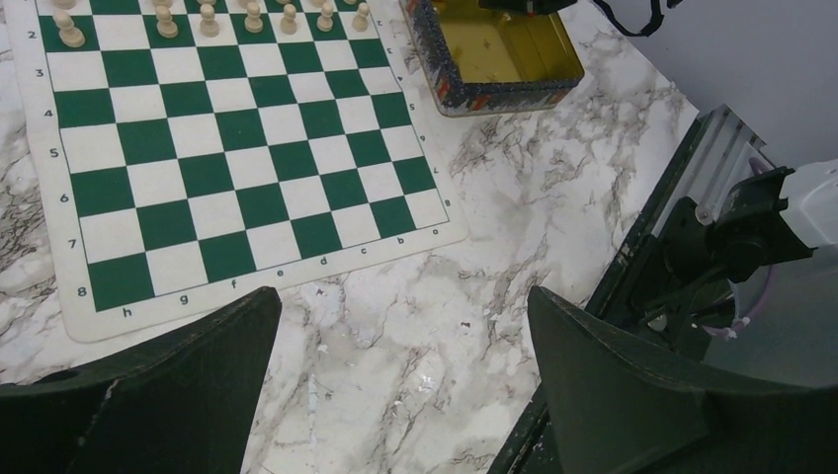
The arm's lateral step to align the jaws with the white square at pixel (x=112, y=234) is 9 inches to the left.
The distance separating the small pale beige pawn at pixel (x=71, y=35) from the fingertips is 16 inches.
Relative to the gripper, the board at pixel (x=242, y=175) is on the left.
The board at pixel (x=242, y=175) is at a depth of 15 inches.
